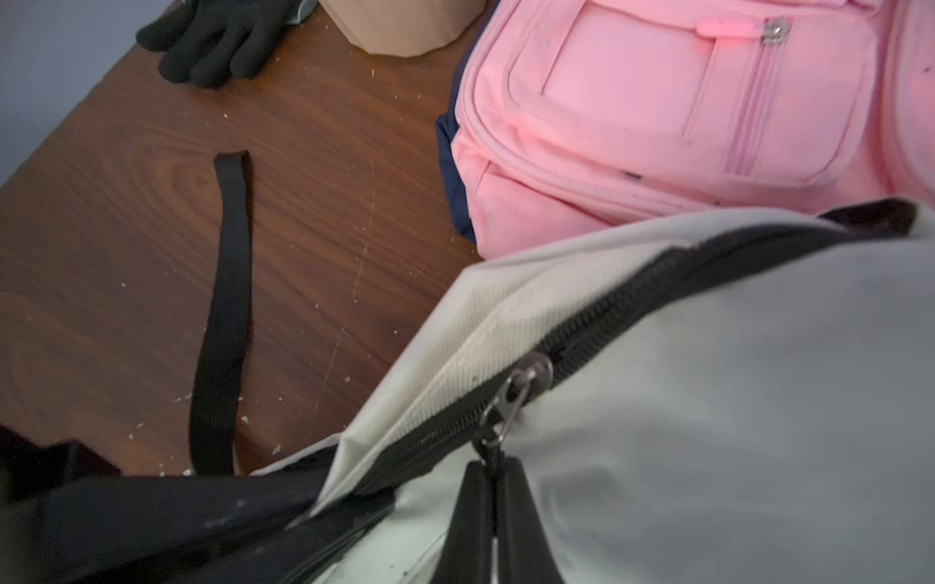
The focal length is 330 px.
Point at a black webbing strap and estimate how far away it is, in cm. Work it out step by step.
Pixel: (223, 313)
Endpoints: (209, 311), (252, 316)
Size in the image = √((252 − 209)² + (316 − 311)²) = 43 px
True size ≈ 3.5 cm
Distance = focal length × true size ÷ size in the image = 330 × 3.5 ÷ 43 = 26.9 cm
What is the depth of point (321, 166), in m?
0.288
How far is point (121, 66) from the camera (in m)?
0.365
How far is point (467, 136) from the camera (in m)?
0.204
